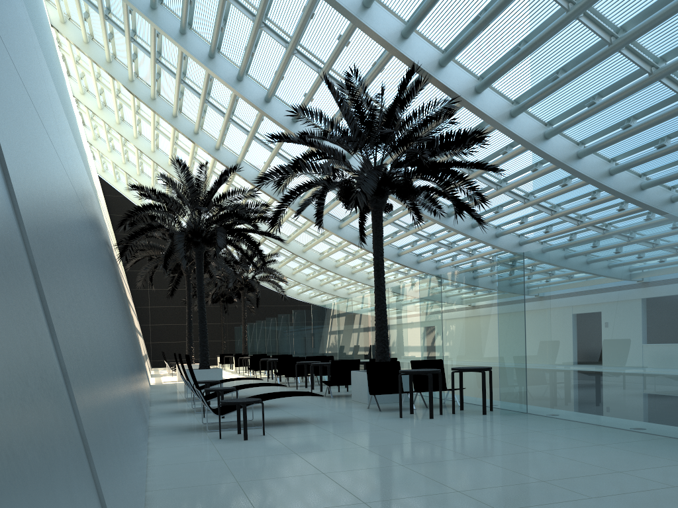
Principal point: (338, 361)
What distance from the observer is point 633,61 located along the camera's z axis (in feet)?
32.7

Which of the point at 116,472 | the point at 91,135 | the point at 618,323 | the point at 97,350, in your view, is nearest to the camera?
the point at 116,472

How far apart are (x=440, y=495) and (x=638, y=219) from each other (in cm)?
1511

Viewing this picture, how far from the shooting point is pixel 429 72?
471 inches

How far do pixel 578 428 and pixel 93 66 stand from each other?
23.5 meters

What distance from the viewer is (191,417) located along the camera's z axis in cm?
1038

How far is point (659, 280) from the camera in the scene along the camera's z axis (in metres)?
6.94

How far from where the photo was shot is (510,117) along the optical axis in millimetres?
12574

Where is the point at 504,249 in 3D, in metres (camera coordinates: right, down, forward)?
(5.65, -3.81, 19.68)

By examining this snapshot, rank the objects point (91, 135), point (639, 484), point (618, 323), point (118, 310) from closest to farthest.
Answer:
1. point (639, 484)
2. point (618, 323)
3. point (118, 310)
4. point (91, 135)

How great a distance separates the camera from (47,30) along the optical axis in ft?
46.8

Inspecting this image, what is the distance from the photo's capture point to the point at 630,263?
24.1ft

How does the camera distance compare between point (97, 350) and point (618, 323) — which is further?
point (618, 323)

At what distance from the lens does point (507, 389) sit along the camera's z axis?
370 inches

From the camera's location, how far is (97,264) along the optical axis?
24.7ft

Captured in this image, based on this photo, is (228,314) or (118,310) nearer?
(118,310)

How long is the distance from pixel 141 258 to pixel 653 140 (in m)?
17.3

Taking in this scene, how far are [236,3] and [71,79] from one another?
54.2 feet

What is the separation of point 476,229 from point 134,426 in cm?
1573

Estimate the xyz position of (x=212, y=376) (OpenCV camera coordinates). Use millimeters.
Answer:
(-3586, 435, 16324)

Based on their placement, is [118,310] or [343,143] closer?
[118,310]

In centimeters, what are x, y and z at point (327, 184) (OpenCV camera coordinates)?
(-22, -340, 1110)

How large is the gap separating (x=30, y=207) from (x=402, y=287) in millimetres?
11634
